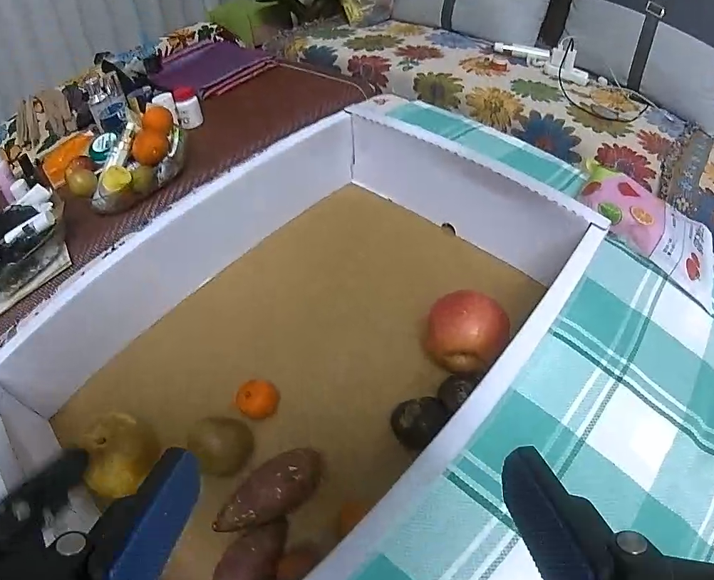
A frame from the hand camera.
Query: Where in the image do you see the teal checked cloth, and how far from the camera (in mm)?
Result: [661, 413], 325 millimetres
Query: Where along the depth axis is pixel [276, 245], counting from the camera (mm)?
Result: 470 millimetres
Query: Nearer to camera: the white cardboard box at [490, 386], or pixel [130, 157]?
Result: the white cardboard box at [490, 386]
Query: How far away from the viewer does pixel [442, 504] sit (mm)?
Result: 295 millimetres
Query: i need the depth for the knobbly yellow fruit
[mm]
Result: 270 millimetres
